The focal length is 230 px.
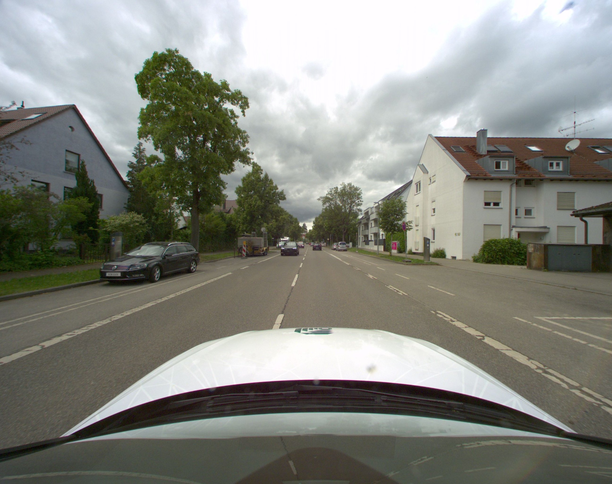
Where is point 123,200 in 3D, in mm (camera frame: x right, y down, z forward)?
(-19267, -4079, 23609)

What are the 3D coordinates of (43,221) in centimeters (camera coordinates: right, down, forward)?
(-1371, -95, 1179)

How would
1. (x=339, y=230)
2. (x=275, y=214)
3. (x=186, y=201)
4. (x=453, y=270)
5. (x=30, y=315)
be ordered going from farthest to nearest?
(x=339, y=230) → (x=275, y=214) → (x=186, y=201) → (x=453, y=270) → (x=30, y=315)

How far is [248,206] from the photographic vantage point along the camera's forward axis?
105 ft

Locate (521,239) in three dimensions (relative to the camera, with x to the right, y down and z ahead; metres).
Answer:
(17.49, -0.10, 18.96)

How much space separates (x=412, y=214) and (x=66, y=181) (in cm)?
3401

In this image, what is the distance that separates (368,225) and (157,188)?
44.7 metres

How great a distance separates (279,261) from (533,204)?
2142cm

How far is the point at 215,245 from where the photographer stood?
2923 centimetres

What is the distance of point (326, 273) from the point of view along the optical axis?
37.9ft

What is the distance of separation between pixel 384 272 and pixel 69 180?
2569 centimetres

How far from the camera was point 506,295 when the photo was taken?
670cm

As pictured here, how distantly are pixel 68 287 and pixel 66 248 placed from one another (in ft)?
54.7

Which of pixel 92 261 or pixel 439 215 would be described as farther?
pixel 439 215

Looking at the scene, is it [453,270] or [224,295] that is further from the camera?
[453,270]

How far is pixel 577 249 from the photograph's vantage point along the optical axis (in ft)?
37.0

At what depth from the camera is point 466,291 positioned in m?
7.29

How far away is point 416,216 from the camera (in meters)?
25.9

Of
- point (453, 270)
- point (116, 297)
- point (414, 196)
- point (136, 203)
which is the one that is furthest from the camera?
point (414, 196)

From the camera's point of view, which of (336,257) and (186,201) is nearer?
(186,201)

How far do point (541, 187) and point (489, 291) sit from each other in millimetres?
18371

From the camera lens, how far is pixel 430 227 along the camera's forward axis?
23796 millimetres

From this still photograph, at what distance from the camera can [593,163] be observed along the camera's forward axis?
19.6 metres
